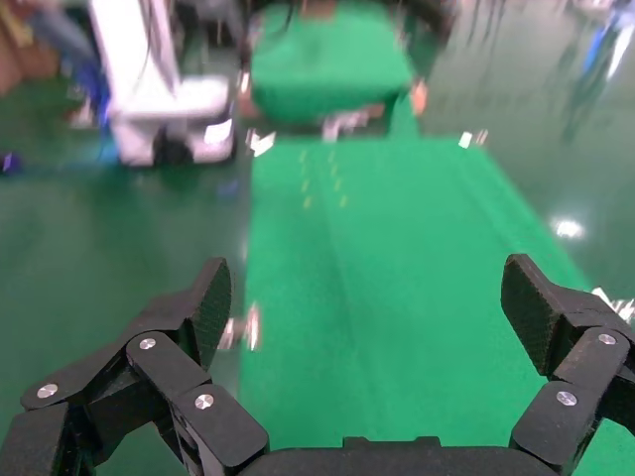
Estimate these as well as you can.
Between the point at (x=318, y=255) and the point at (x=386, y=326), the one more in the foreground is the point at (x=386, y=326).
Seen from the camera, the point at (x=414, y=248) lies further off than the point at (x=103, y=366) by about 614 millimeters.
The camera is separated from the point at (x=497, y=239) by 717 millimeters.
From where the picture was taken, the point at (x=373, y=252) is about 707 millimeters away.
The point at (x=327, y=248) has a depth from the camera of 720 millimeters.
